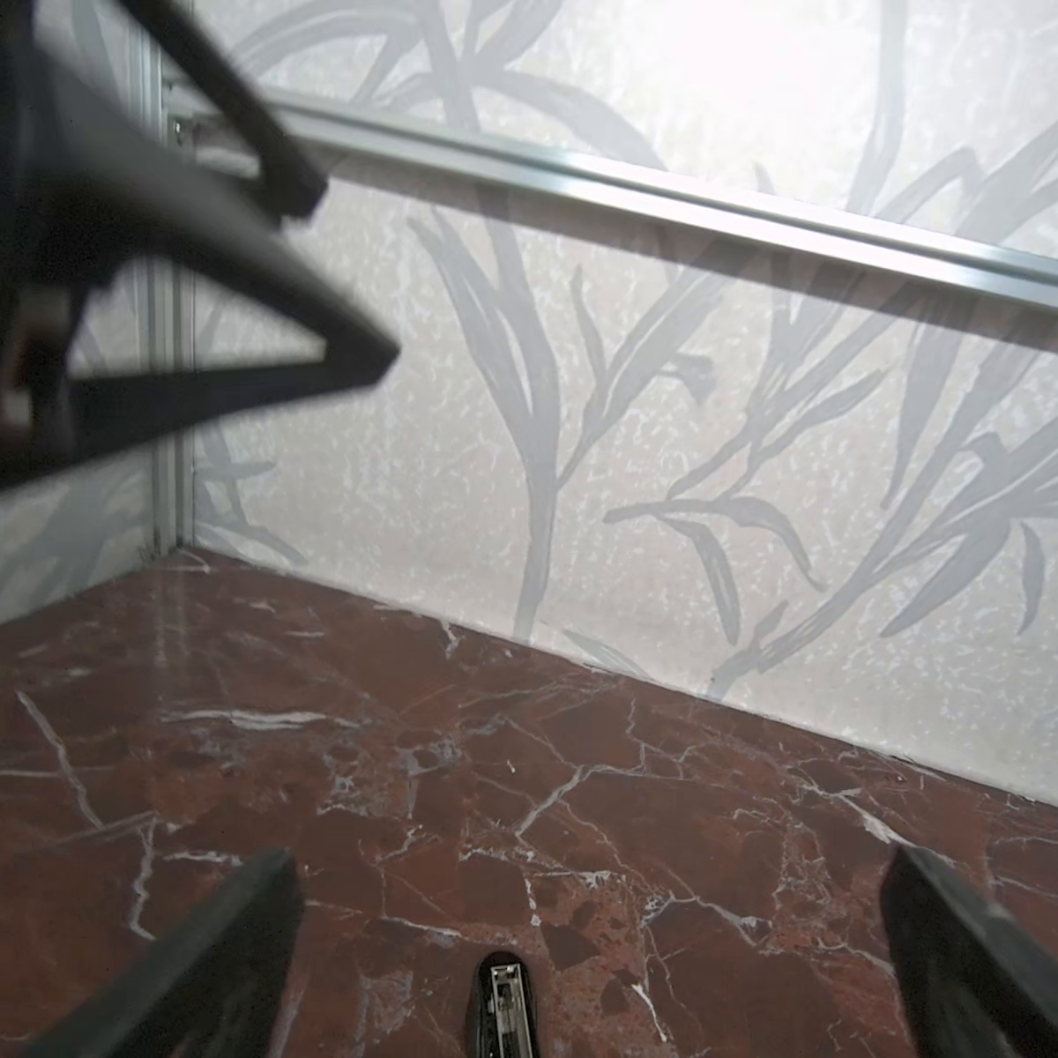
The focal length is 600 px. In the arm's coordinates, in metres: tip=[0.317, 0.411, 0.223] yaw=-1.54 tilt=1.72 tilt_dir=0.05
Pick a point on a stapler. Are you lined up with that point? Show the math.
Stapler: at (502, 1003)
Going straight down, the gripper lands: below the picture
Offset right in the picture ≈ -0.005 m
Offset up in the picture ≈ 0.112 m
Picture right, in the arm's axes = (cos(yaw), sin(yaw)) = (cos(-1.54), sin(-1.54)) = (0.031, -1.000)
Picture up, in the arm's axes = (-sin(yaw), cos(yaw)) = (1.000, 0.031)
Move = offset right × picture right + offset up × picture up = -0.005 × (0.031, -1.000) + 0.112 × (1.000, 0.031) = (0.112, 0.008) m
Goal = tip + move = (0.317, 0.411) + (0.112, 0.008) = (0.429, 0.419) m
Distance to move = √(0.112² + 0.008²) = 0.112 m
Lined up (within 0.02 m)? 0.112 ≥ 0.02, so no
